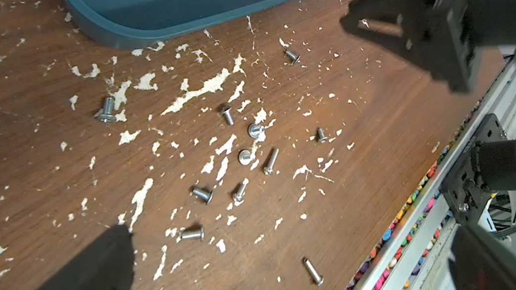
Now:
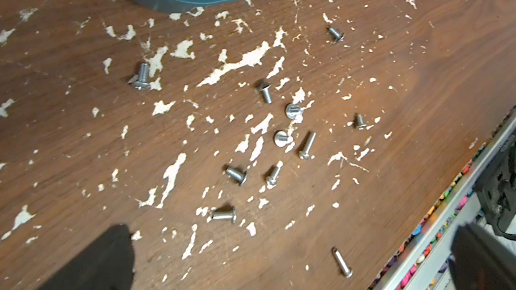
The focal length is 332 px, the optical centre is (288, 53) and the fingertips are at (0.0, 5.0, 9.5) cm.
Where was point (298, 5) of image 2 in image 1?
[255, 33]
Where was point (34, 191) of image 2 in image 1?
[6, 225]
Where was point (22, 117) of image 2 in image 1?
out of view
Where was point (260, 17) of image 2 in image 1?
[219, 47]
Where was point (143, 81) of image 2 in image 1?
[108, 113]
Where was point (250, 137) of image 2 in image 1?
[215, 158]
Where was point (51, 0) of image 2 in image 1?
[19, 47]
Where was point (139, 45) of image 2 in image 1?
[103, 81]
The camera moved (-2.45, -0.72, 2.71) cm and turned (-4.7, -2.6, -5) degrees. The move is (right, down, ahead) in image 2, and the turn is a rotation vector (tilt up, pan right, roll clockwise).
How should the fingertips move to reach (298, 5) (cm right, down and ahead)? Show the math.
In image 1: (255, 33)
Lens distortion: small
Corrected for the turn = (255, 33) rotated by (4.7, 2.6, 5) degrees = (273, 3)
Disparity in x = 273 − 298 = -25 px
Pixels from centre = 273 − 288 = -15 px
Depth = (focal length × move right − pixels from centre × move ahead) / disparity = (332 × (-2.45) − (-15) × 2.71) / (-25) = (-813.4 − (-40.65)) / (-25) = -772.75 / (-25) = 30.9 cm
Right of the camera ≈ 0.9 cm
Down from the camera ≈ -4.2 cm
Offset = (right, down, depth) − fingertips = (0.9, -4.2, 30.9) − (0.0, 5.0, 9.5) = (0.9, -9.2, 21.4) cm
Would the fingertips close on that exact spot? no
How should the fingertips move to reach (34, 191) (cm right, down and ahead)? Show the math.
In image 1: (6, 225)
Lens distortion: small, but non-square pixels can throw off triangulation
Depth ≈ 18.4 cm
Right of the camera ≈ -14.1 cm
Down from the camera ≈ 7.2 cm
Offset = (right, down, depth) − fingertips = (-14.1, 7.2, 18.4) − (0.0, 5.0, 9.5) = (-14.1, 2.2, 8.9) cm
Would the fingertips close on that exact spot? no
